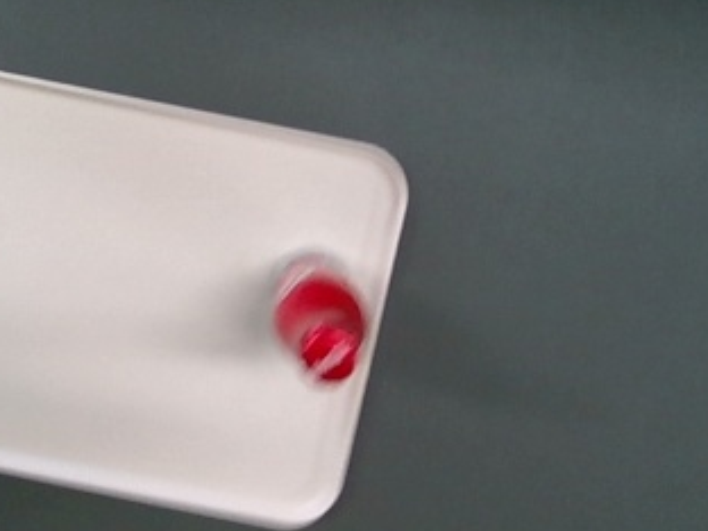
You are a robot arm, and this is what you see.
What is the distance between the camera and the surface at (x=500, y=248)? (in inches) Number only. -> 24.0
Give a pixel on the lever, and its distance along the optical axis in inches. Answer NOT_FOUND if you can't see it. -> NOT_FOUND
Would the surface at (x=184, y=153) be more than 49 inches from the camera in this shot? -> no
